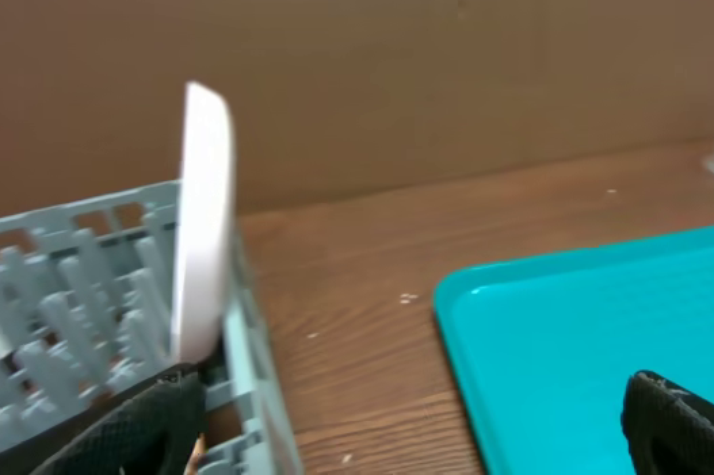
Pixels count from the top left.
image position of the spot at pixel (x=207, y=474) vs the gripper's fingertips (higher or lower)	lower
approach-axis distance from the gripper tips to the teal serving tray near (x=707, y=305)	22.8 cm
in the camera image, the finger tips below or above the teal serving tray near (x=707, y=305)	below
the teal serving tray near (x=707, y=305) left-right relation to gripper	right
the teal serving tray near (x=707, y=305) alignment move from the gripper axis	right by 24.1 cm, down by 14.0 cm
